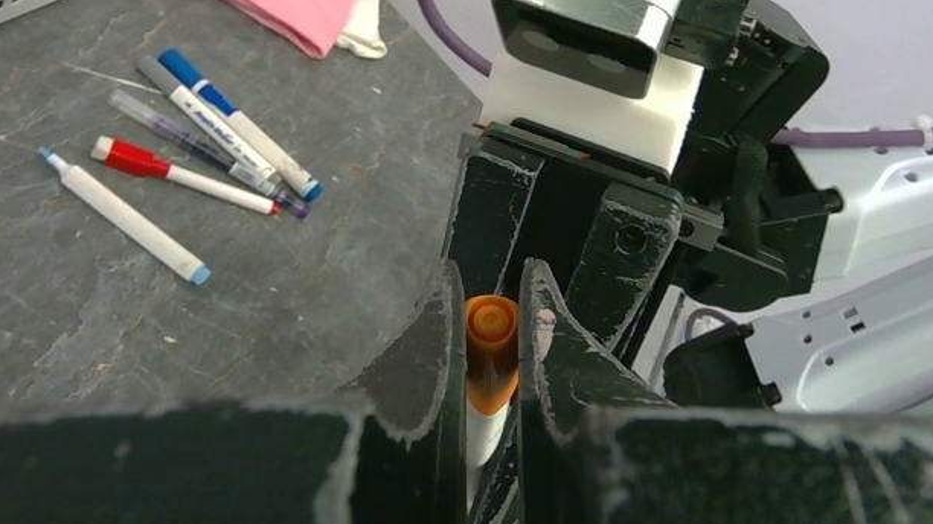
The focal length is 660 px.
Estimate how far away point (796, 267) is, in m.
0.293
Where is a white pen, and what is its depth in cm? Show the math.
Location: (151, 69)
Endpoints: (141, 57), (277, 185)
Span in pixels = √((277 − 141)² + (185 − 57)²) = 187 px
Real span ≈ 12.4 cm
Depth = focal length × real span / span in pixels = 660 × 12.4 / 187 = 43.8 cm
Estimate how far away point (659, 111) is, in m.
0.185
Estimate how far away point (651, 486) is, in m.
0.031
